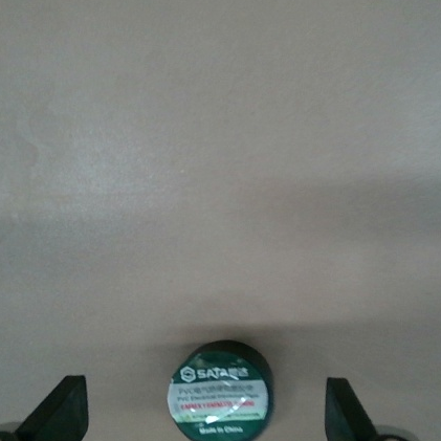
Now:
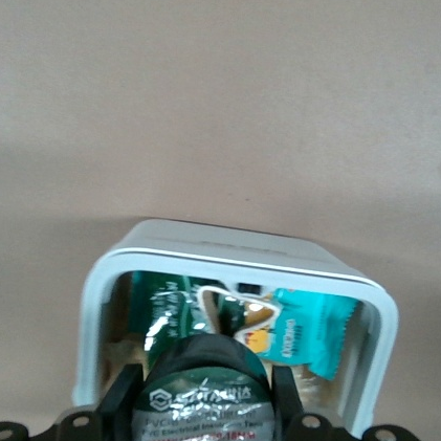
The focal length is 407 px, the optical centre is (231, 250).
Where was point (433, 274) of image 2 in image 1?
out of view
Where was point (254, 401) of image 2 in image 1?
moved
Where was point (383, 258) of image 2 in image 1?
out of view
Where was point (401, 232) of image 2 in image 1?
out of view
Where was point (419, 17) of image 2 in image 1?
out of view
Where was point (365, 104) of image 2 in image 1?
out of view
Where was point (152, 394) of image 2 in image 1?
moved
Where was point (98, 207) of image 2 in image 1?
out of view
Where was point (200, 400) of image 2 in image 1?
moved
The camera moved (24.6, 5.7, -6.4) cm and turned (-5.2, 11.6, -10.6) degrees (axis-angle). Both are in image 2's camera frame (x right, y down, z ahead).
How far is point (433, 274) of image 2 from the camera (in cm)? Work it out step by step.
In image 1: out of view, so can't triangulate
Estimated depth ≈ 32.2 cm
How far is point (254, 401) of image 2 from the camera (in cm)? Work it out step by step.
In image 1: it moved, so can't triangulate
Estimated depth ≈ 13.6 cm
